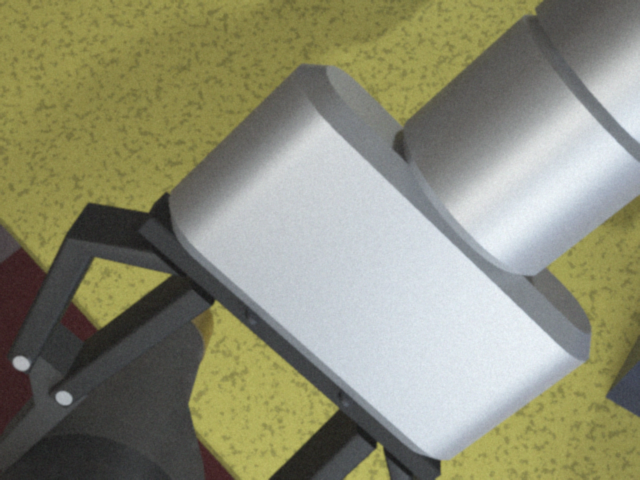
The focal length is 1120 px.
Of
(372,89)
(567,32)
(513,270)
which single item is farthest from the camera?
(372,89)

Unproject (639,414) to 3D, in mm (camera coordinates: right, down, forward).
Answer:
(191, 104, 669)

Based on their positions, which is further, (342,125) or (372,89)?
(372,89)

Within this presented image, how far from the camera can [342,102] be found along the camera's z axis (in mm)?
262

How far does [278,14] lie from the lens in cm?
78.3

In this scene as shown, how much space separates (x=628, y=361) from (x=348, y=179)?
17.48 inches

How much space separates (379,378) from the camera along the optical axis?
289 millimetres

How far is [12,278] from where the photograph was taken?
158.5 cm

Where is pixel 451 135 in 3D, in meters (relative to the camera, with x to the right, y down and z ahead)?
(0.030, -0.024, 0.257)

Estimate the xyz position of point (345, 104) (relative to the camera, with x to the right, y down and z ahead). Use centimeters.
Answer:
(0.6, -3.2, 26.2)

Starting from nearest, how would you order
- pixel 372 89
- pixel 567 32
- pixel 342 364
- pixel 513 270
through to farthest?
pixel 567 32
pixel 513 270
pixel 342 364
pixel 372 89

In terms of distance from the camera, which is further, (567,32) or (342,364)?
(342,364)

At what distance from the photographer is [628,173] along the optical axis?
250 millimetres

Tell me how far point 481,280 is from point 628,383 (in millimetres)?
400

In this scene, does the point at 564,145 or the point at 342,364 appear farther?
the point at 342,364

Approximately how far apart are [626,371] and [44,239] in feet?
1.197

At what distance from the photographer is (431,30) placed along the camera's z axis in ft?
2.560

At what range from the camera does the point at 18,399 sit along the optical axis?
151.6cm

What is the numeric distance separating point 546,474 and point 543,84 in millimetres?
455

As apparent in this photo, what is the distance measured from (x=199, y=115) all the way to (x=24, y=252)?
92.4cm

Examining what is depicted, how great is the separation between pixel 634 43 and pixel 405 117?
517 millimetres

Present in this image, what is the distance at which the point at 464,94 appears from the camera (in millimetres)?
259

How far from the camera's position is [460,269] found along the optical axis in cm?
27.3
